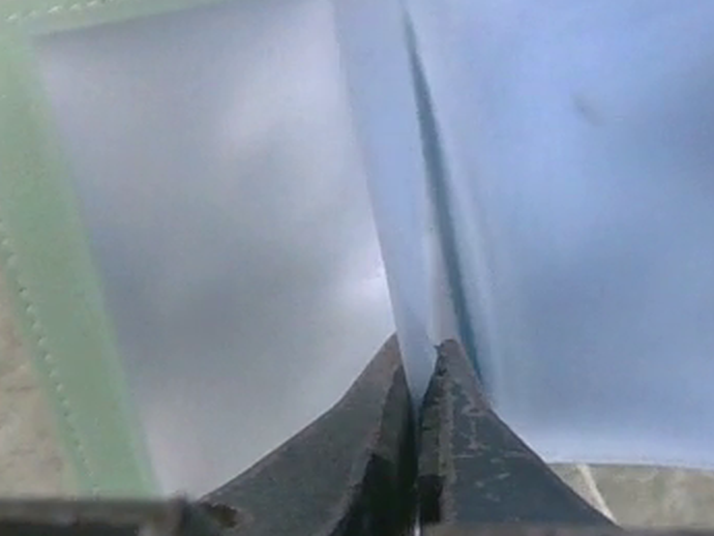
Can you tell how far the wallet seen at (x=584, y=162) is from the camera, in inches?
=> Looking through the camera, the wallet seen at (x=584, y=162) is about 5.5 inches away.
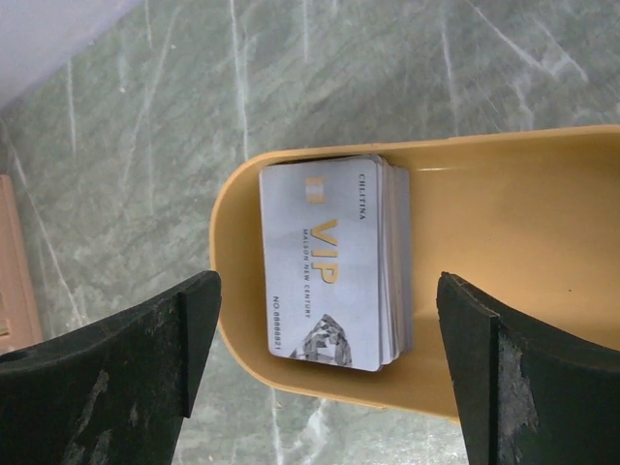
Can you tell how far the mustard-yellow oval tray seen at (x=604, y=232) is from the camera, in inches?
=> Looking through the camera, the mustard-yellow oval tray seen at (x=604, y=232) is about 6.0 inches away.
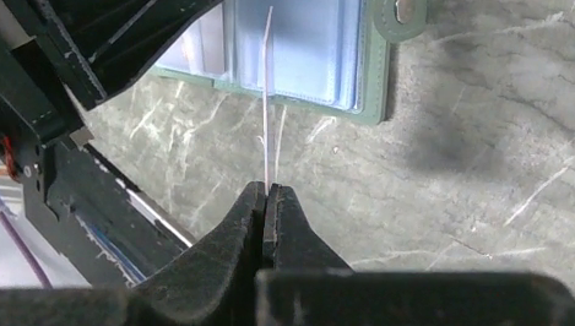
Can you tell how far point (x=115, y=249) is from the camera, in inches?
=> Looking through the camera, point (x=115, y=249) is about 15.9 inches away.
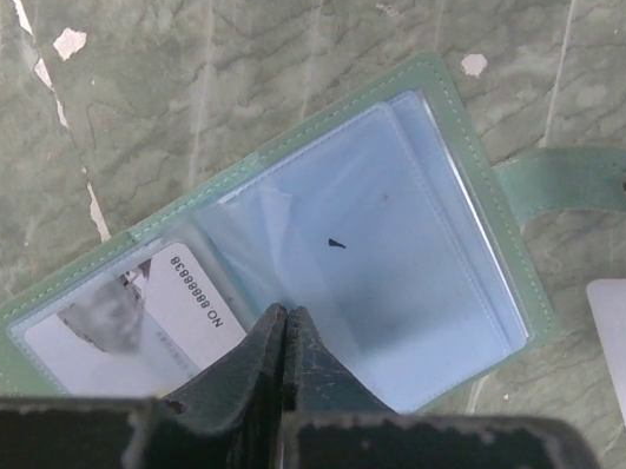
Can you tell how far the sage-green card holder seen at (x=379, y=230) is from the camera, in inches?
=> Looking through the camera, the sage-green card holder seen at (x=379, y=230) is about 6.1 inches away.
